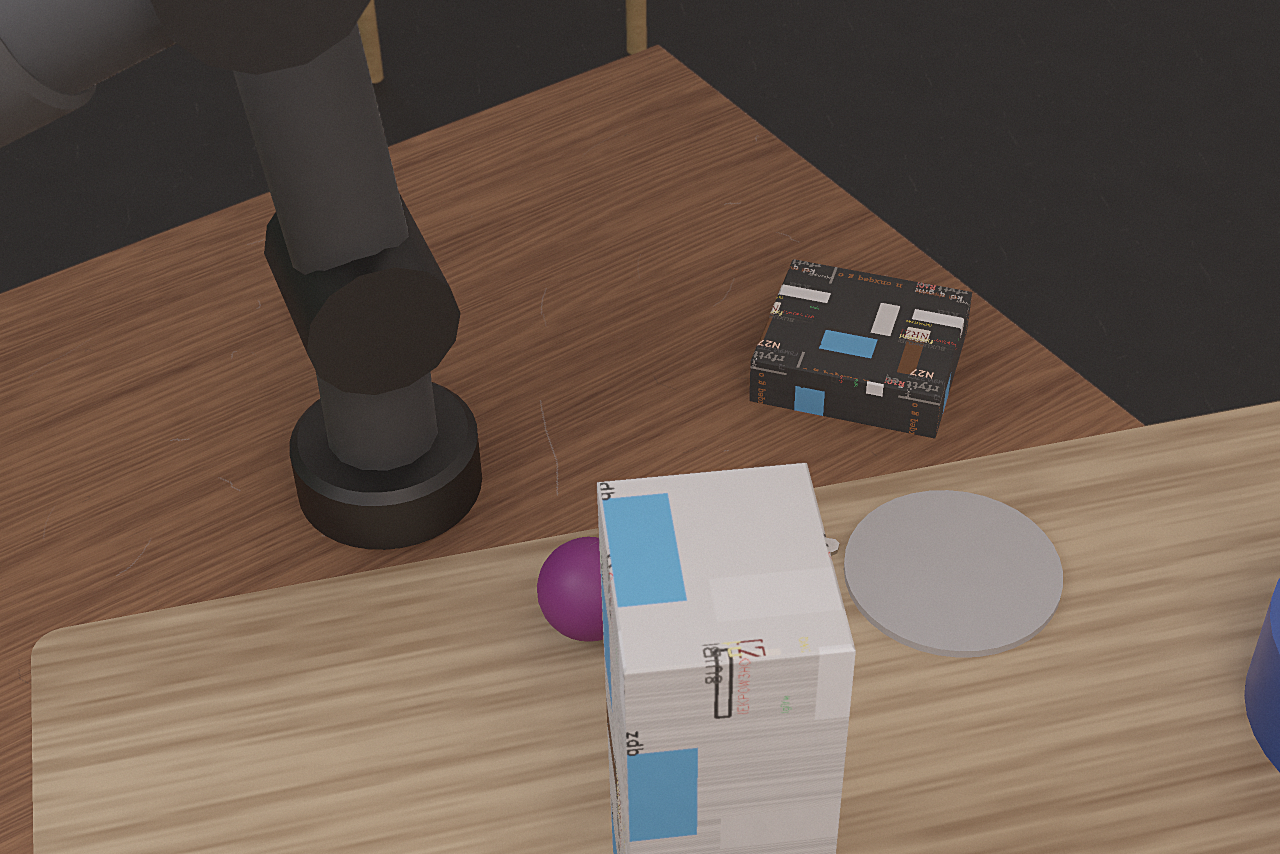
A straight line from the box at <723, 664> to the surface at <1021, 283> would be 188.6cm long.
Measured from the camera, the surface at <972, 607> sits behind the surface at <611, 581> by 24.1cm.
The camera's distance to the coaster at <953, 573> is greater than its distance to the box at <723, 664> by 27.8cm.
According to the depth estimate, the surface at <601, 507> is 56.9cm from the camera.
